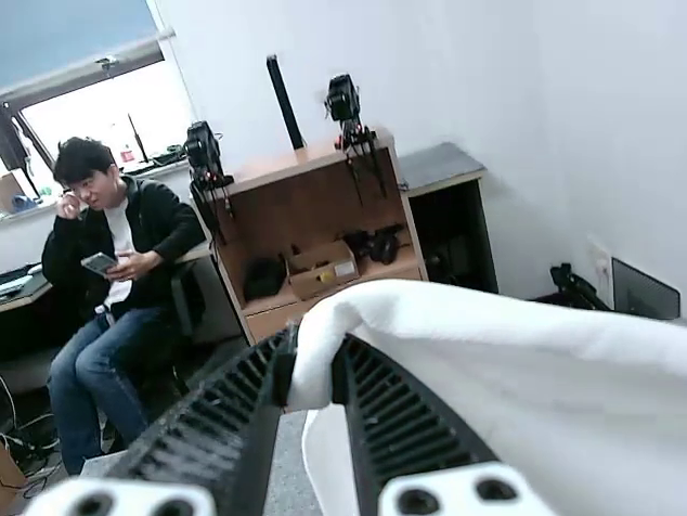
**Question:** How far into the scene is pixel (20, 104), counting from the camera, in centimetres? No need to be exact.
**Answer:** 197 centimetres

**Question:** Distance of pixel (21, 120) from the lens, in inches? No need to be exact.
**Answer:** 80 inches

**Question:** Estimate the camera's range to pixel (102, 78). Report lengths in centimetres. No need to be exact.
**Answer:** 191 centimetres

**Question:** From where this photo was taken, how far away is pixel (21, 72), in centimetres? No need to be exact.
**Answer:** 191 centimetres

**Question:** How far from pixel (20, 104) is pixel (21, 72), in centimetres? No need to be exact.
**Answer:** 13 centimetres

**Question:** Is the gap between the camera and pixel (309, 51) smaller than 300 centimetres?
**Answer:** yes

